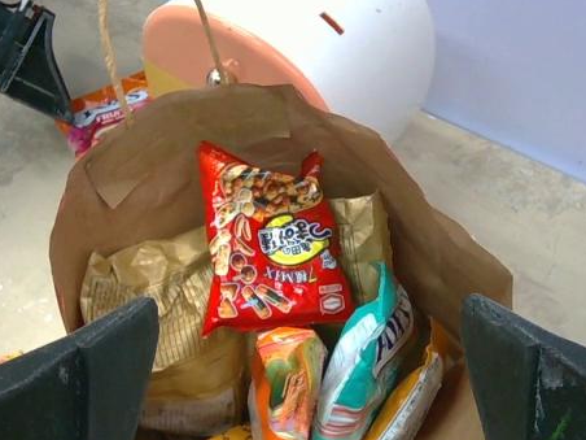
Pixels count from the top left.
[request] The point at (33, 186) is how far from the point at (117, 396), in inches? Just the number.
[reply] 23.1
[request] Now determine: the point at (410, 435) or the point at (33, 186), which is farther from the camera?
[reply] point at (33, 186)
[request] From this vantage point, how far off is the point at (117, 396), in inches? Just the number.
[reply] 4.6
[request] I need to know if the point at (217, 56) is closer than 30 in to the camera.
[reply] yes
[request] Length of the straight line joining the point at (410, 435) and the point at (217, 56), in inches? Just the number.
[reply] 11.1
